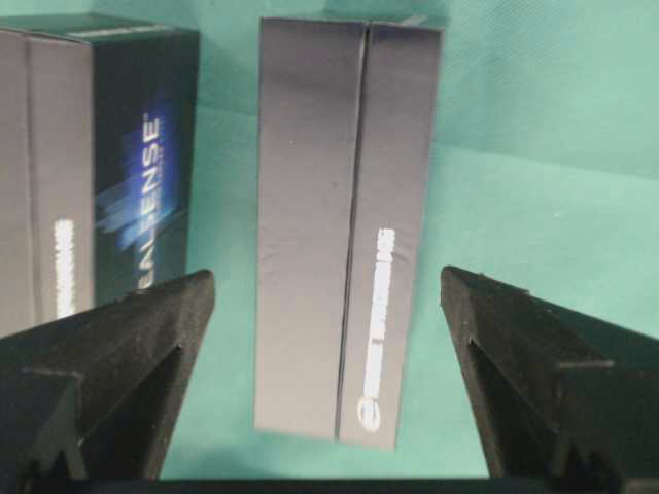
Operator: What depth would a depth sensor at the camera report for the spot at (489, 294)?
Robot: Around 12.9 centimetres.
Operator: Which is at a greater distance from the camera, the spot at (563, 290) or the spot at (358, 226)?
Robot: The spot at (563, 290), by depth.
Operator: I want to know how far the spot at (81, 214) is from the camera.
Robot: The camera is 22.3 centimetres from the spot at (81, 214).
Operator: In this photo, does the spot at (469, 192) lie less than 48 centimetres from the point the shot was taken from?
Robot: yep
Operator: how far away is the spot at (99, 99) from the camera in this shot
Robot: It's 21.2 centimetres away.
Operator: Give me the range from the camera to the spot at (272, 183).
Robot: About 20.7 centimetres from the camera.
